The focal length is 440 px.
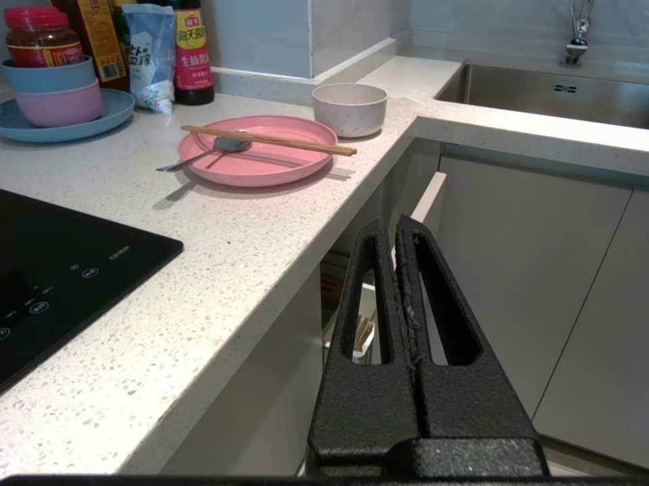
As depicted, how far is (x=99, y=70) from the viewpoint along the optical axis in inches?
30.22

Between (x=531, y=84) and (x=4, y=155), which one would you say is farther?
(x=531, y=84)

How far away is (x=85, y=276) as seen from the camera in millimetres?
387

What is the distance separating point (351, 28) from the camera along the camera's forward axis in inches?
33.62

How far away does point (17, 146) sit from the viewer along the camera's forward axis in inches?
24.70

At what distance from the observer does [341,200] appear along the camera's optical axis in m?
0.505

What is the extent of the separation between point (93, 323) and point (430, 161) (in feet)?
2.019

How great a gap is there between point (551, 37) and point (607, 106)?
0.787 ft

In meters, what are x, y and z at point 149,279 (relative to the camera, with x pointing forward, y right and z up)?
(0.390, -0.151, -0.032)

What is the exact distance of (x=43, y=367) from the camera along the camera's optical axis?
312 mm

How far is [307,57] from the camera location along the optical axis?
755 millimetres

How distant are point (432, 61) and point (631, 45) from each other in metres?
0.488

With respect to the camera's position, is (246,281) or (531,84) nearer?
(246,281)

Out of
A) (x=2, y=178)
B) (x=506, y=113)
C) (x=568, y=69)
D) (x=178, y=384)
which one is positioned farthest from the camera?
(x=568, y=69)

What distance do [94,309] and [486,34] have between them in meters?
1.196

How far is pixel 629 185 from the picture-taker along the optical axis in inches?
26.42

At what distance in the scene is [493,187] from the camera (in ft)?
2.517

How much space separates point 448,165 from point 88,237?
22.89 inches

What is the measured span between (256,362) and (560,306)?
0.667 m

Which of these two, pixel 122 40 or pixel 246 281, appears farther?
pixel 122 40

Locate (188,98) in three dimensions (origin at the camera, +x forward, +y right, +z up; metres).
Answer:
(0.791, -0.238, 0.253)

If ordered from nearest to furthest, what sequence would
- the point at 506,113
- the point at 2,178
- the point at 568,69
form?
the point at 2,178
the point at 506,113
the point at 568,69

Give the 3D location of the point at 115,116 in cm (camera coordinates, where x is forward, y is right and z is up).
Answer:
(66.8, -30.6, 18.6)
